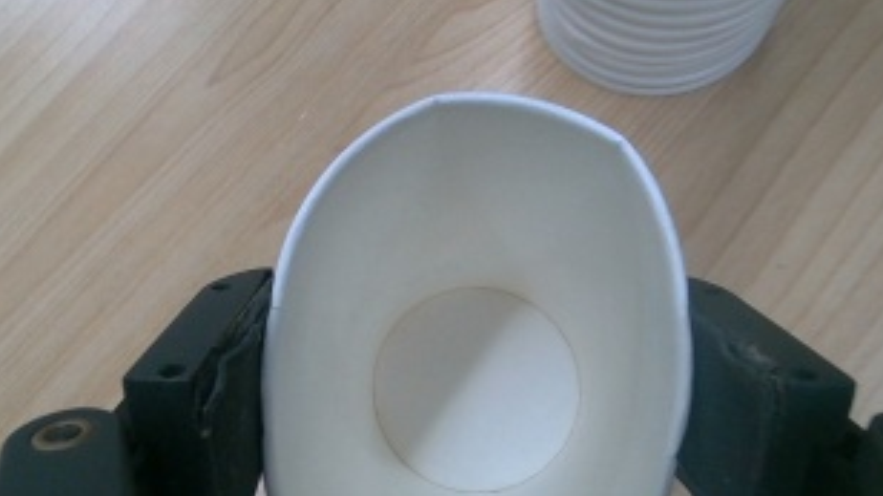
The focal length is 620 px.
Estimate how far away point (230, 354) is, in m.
0.08
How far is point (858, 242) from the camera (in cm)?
17.2
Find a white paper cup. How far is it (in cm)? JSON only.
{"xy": [652, 35], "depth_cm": 16.7}
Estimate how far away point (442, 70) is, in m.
0.20
